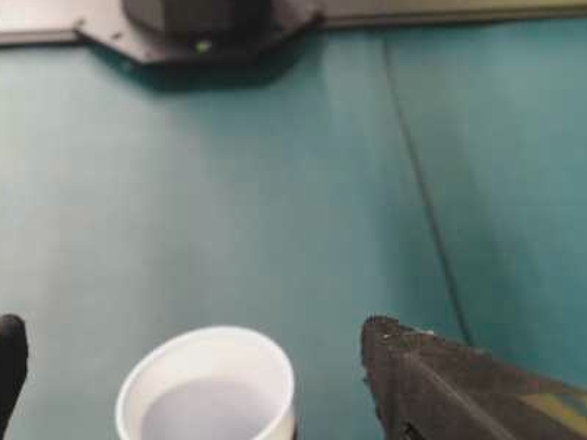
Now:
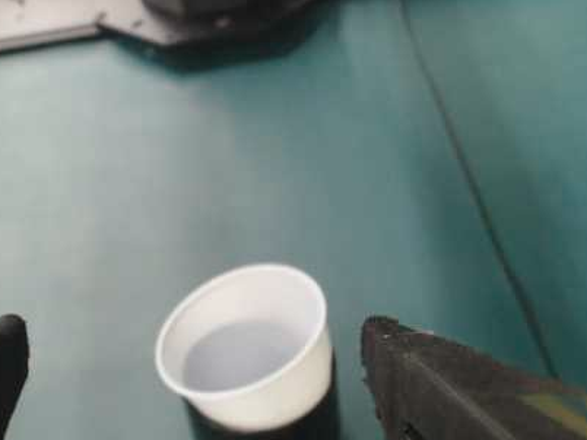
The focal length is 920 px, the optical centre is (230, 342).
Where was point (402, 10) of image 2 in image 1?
[384, 54]
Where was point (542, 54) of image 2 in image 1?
[517, 116]
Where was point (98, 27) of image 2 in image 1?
[76, 33]
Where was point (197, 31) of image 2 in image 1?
[177, 51]
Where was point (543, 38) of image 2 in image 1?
[520, 99]
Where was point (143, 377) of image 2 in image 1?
[96, 417]
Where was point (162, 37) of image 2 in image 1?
[141, 53]
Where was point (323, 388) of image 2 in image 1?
out of view
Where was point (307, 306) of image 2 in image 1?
[274, 377]
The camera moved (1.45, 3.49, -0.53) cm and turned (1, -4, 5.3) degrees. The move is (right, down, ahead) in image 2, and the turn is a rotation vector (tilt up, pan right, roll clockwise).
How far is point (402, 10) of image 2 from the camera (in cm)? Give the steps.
Same point in image 1: (384, 54)
Lens distortion: small
Corrected for the turn = (384, 54) rotated by (-1, 4, -5.3) degrees = (423, 52)
Disparity in y = 52 - 10 = 42 px
Pixels from centre = 52 - 342 = -290 px
Depth = (focal length · move down - pixels from centre · move ahead) / disparity = (920 · 3.49 - (-290) · (-0.53)) / 42 = (3210.8 - 153.7) / 42 = 3057.1 / 42 = 72.8 cm
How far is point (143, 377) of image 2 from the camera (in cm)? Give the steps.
Same point in image 1: (96, 417)
Lens distortion: small
Corrected for the turn = (96, 417) rotated by (-1, 4, -5.3) degrees = (169, 442)
Disparity in y = 442 - 377 = 65 px
Pixels from centre = 442 - 342 = 100 px
Depth = (focal length · move down - pixels from centre · move ahead) / disparity = (920 · 3.49 - 100 · (-0.53)) / 65 = (3210.8 - (-53)) / 65 = 3263.8 / 65 = 50.2 cm
